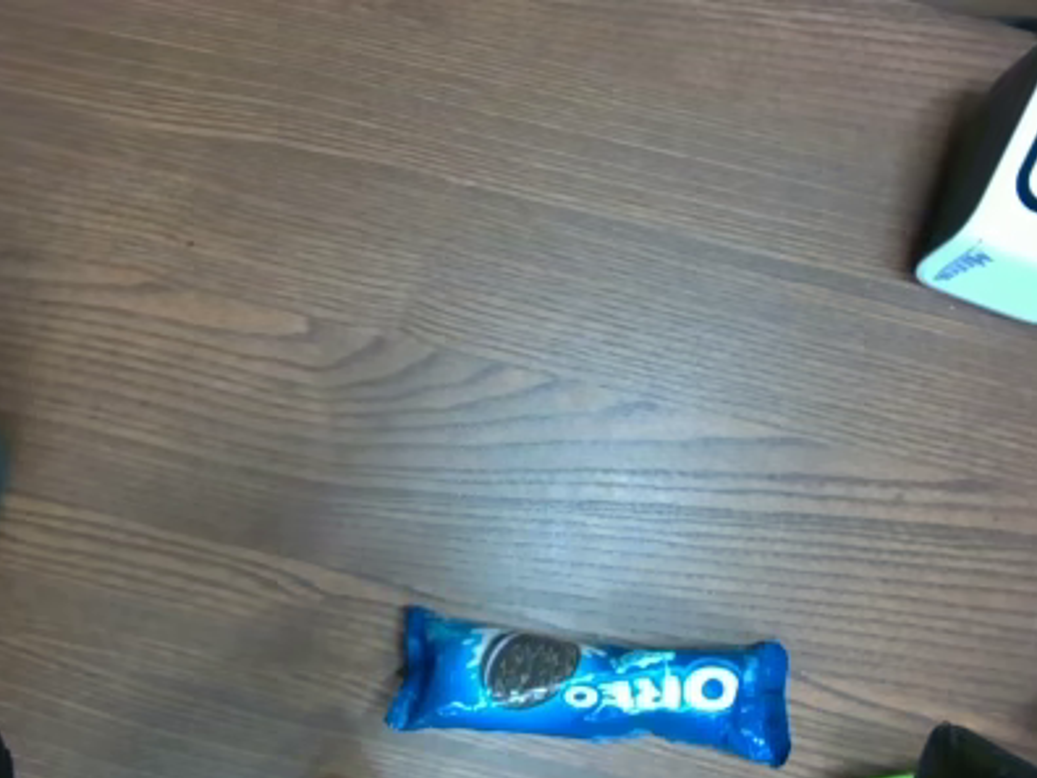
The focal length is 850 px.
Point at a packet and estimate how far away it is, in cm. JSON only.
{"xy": [493, 679], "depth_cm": 39.5}
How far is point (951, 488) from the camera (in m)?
0.452
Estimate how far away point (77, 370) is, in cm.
43.2
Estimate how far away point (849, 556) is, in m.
0.447
